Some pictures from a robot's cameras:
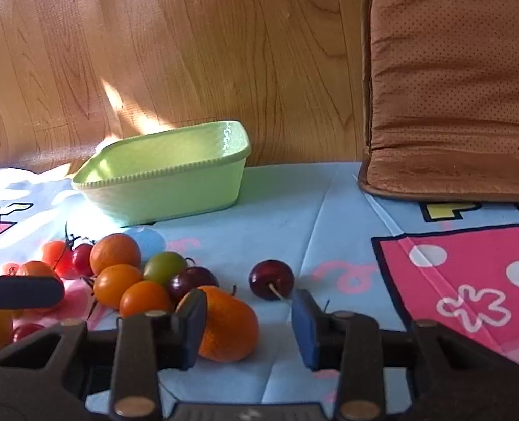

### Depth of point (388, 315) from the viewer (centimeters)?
19.6 centimetres

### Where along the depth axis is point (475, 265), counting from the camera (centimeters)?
21.7 centimetres

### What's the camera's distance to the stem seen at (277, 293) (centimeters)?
21.8 centimetres

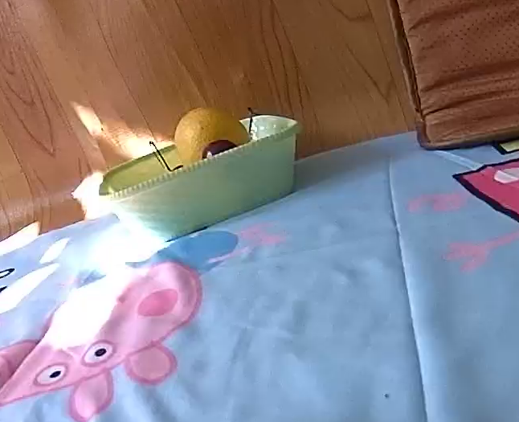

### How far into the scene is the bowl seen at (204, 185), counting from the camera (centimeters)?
46.4 centimetres

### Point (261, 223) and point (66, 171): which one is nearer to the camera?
point (261, 223)

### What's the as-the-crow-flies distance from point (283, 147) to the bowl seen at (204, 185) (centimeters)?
6.9 centimetres

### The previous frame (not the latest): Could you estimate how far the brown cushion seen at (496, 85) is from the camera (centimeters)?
36.2 centimetres

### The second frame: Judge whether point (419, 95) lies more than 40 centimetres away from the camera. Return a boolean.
true

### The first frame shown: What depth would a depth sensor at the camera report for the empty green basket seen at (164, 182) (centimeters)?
32.1 centimetres

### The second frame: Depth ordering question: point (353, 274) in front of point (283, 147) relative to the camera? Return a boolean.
true

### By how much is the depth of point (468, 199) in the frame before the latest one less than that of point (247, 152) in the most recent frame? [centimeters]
17.6 centimetres

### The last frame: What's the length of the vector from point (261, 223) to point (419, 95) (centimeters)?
25.8 centimetres

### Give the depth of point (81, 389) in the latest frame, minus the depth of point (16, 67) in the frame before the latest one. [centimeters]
-23.1 centimetres

